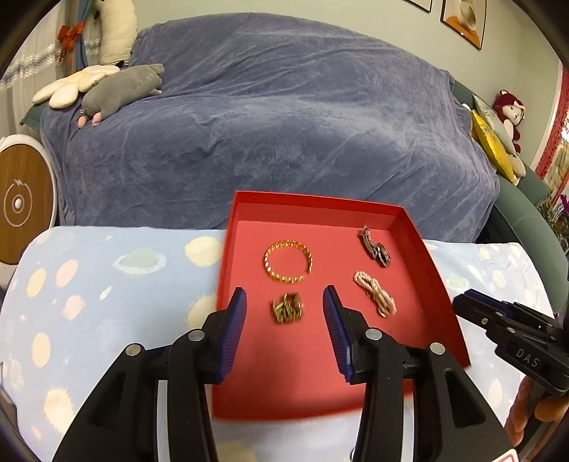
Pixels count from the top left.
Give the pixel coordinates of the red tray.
(428, 284)
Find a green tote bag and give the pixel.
Green tote bag not visible
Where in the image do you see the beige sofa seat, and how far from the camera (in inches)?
Not in this picture
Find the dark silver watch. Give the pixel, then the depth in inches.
(375, 247), 11 inches
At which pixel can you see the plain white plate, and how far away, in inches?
Not in this picture
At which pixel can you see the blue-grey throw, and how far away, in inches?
(277, 124), 24 inches
